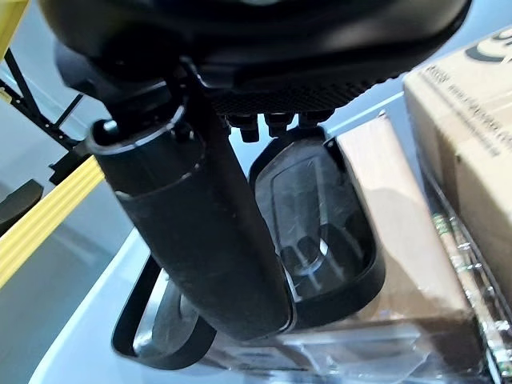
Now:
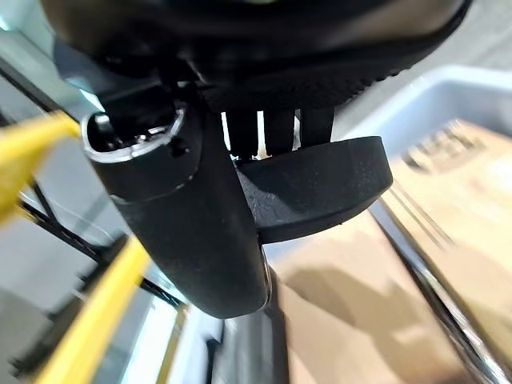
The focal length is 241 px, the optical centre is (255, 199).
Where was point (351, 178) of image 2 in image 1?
moved
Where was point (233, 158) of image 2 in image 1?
moved
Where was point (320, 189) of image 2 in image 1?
moved
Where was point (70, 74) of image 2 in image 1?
on the gripper
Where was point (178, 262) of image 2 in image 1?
on the gripper
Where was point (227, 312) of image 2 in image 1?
on the gripper
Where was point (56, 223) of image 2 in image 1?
[37, 111]
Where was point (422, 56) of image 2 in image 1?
on the gripper
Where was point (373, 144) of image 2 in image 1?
moved
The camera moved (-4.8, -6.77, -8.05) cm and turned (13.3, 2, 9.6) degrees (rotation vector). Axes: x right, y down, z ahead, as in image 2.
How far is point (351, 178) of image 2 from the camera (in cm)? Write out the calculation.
In image 1: it moved, so can't triangulate
Estimated depth ≈ 8.4 cm
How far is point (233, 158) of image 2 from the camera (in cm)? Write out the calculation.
In image 1: it moved, so can't triangulate
Estimated depth ≈ 10.4 cm
